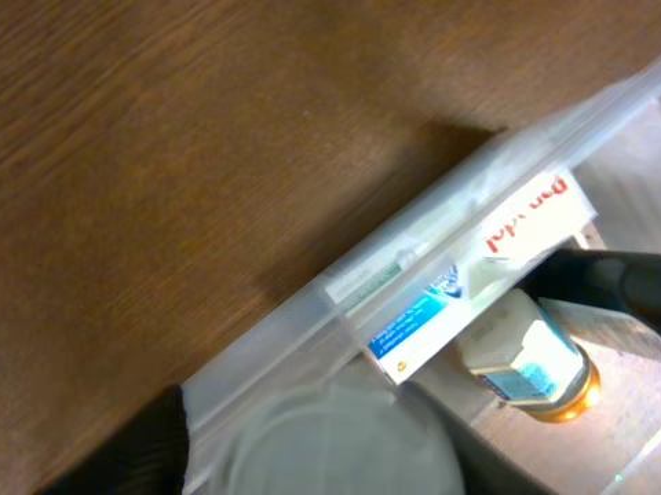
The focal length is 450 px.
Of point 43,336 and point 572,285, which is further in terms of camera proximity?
point 572,285

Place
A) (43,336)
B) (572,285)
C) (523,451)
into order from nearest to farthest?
(43,336), (572,285), (523,451)

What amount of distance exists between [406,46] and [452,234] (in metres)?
0.098

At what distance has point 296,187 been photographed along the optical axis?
20.6 cm

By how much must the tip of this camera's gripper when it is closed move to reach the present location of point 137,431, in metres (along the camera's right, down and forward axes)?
(-0.023, -0.004, -0.025)

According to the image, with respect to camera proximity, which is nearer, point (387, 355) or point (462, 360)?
point (387, 355)

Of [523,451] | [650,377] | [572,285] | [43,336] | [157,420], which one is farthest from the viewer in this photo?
[650,377]

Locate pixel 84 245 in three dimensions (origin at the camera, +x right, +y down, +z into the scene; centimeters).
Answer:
(-10.3, -0.1, 18.0)

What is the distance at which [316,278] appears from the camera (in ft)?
0.687

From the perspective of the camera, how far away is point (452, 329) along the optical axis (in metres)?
0.194

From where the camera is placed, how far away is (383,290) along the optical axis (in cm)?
18.7

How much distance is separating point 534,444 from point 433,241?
142mm

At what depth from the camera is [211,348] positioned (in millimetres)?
197

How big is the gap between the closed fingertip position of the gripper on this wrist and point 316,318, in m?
0.091

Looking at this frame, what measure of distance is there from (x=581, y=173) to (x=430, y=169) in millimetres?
68

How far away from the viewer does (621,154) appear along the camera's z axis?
195mm

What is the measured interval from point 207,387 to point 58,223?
94 mm

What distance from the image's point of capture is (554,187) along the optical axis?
0.203m

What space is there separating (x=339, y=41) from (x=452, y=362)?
6.59 inches

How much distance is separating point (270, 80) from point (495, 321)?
14.8cm

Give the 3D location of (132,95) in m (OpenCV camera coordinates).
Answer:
(-0.084, -0.065, 0.184)

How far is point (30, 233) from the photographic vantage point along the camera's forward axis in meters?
0.174

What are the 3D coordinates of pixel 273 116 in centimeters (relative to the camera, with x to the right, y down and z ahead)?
(-2.6, -6.0, 20.2)

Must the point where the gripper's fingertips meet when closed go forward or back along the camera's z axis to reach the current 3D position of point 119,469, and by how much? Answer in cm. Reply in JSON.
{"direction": "back", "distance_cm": 3.6}

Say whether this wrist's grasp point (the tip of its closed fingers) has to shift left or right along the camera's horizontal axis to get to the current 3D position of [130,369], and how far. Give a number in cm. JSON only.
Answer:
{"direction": "left", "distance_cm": 7.9}

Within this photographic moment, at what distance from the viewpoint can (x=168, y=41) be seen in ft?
0.616

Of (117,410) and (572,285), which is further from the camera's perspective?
(572,285)
